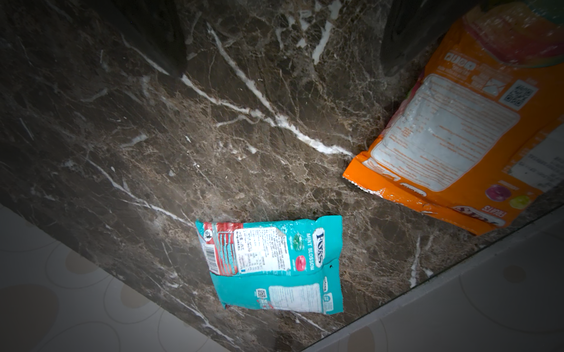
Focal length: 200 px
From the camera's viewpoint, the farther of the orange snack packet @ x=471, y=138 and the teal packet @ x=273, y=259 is the teal packet.
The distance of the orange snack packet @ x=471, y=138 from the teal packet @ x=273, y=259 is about 19 cm.
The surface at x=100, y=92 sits 20 cm from the camera.
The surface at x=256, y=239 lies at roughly 21 cm from the camera.
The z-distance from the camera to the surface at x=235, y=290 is 23 cm.
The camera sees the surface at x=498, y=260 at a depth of 23 cm.
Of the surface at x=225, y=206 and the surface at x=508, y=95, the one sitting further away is the surface at x=225, y=206.
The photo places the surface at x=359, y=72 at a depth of 15 cm.
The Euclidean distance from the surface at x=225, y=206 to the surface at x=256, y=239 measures 5 cm.
